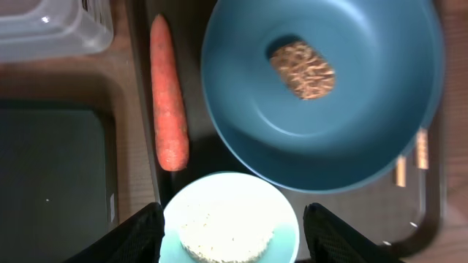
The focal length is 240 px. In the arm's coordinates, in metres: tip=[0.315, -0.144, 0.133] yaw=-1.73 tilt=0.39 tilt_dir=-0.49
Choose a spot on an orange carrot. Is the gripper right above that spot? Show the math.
Orange carrot: at (168, 102)
Spot straight below the gripper: (215, 153)
Offset right in the picture ≈ -0.040 m
Offset up in the picture ≈ 0.049 m
Picture right, in the arm's axes = (cos(yaw), sin(yaw)) = (cos(-1.73), sin(-1.73)) = (-0.159, -0.987)
Picture up, in the arm's axes = (-sin(yaw), cos(yaw)) = (0.987, -0.159)
Move = offset right * picture right + offset up * picture up = -0.040 * (-0.159, -0.987) + 0.049 * (0.987, -0.159) = (0.055, 0.032) m
Target = tip + move = (0.315, -0.144) + (0.055, 0.032) = (0.370, -0.112) m
Distance to move = sqrt(0.055^2 + 0.032^2) = 0.064 m
Lined up (within 0.02 m)? 0.064 >= 0.02, so no
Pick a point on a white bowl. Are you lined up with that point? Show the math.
White bowl: at (228, 187)
Spot straight below the gripper: (215, 153)
Offset right in the picture ≈ 0.010 m
Offset up in the picture ≈ -0.024 m
Picture right, in the arm's axes = (cos(yaw), sin(yaw)) = (cos(-1.73), sin(-1.73)) = (-0.159, -0.987)
Picture up, in the arm's axes = (-sin(yaw), cos(yaw)) = (0.987, -0.159)
Move = offset right * picture right + offset up * picture up = 0.010 * (-0.159, -0.987) + (-0.024) * (0.987, -0.159) = (-0.025, -0.006) m
Target = tip + move = (0.315, -0.144) + (-0.025, -0.006) = (0.290, -0.150) m
Distance to move = sqrt((-0.025)^2 + (-0.006)^2) = 0.026 m
Lined up (within 0.02 m)? 0.026 >= 0.02, so no
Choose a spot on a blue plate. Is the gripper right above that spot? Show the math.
Blue plate: at (320, 145)
Spot straight below the gripper: (215, 153)
Offset right in the picture ≈ 0.107 m
Offset up in the picture ≈ 0.009 m
Picture right, in the arm's axes = (cos(yaw), sin(yaw)) = (cos(-1.73), sin(-1.73)) = (-0.159, -0.987)
Picture up, in the arm's axes = (-sin(yaw), cos(yaw)) = (0.987, -0.159)
Move = offset right * picture right + offset up * picture up = 0.107 * (-0.159, -0.987) + 0.009 * (0.987, -0.159) = (-0.008, -0.107) m
Target = tip + move = (0.315, -0.144) + (-0.008, -0.107) = (0.307, -0.251) m
Distance to move = sqrt((-0.008)^2 + (-0.107)^2) = 0.107 m
Lined up (within 0.02 m)? 0.107 >= 0.02, so no
